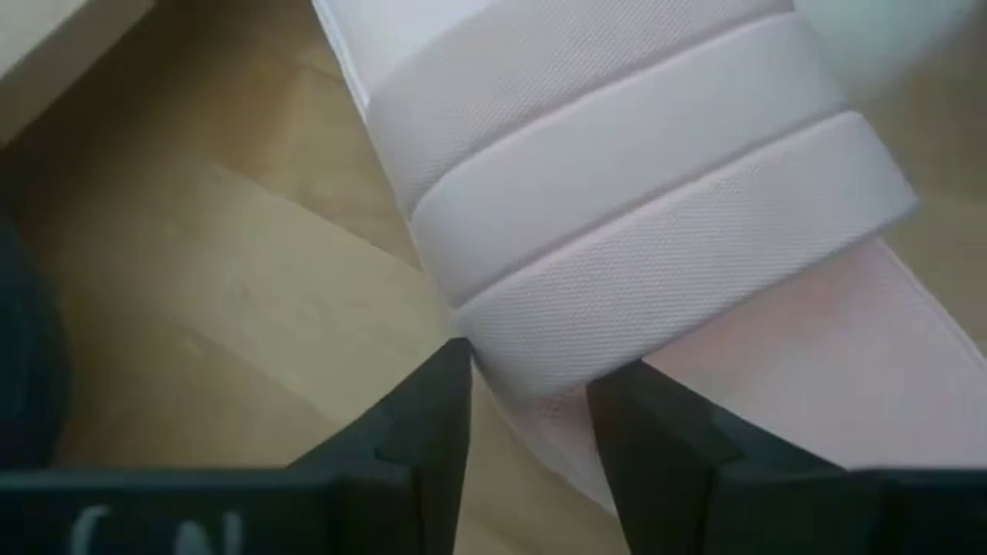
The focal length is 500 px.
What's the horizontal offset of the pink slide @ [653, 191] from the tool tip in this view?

Just about 1.9 cm right.

